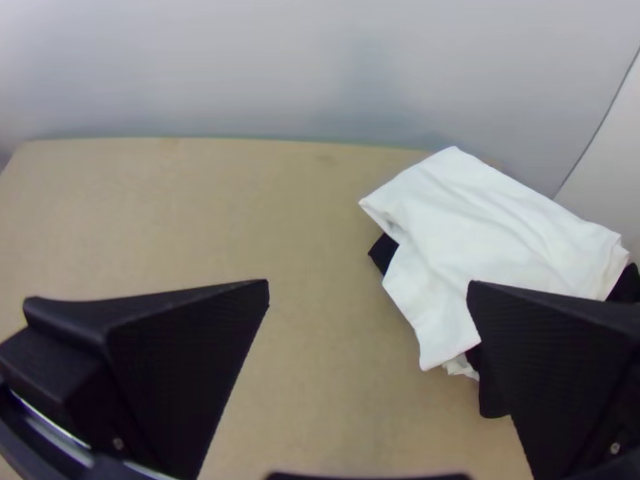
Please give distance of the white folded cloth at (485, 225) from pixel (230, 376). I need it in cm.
Approx. 30.4 cm.

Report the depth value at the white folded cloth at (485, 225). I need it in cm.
Approx. 31.2 cm.

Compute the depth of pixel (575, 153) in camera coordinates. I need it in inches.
Approx. 22.9 in.

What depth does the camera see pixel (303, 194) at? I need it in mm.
Approx. 487 mm.

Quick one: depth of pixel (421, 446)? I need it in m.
Approx. 0.295 m.

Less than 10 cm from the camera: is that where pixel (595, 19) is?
Nope.

